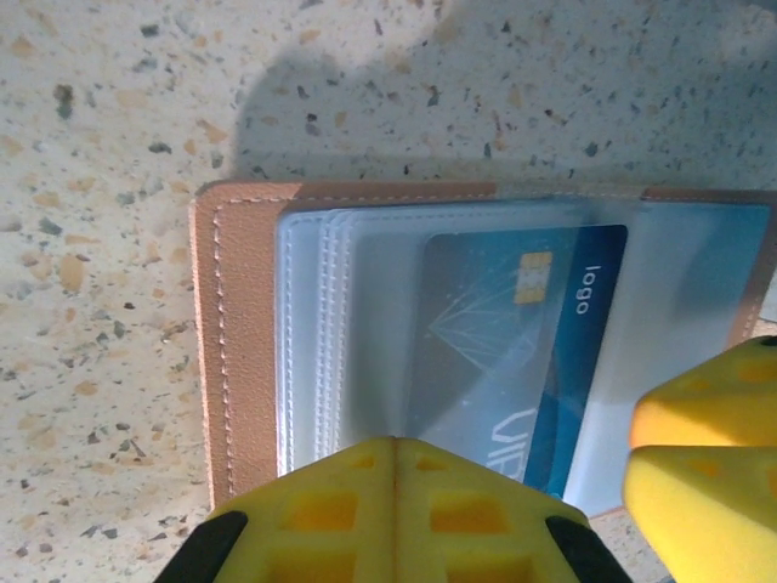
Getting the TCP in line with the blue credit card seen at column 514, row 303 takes 1 inch to the right and 1 inch up.
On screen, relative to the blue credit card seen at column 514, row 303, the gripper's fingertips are lower.
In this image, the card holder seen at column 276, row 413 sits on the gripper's left.
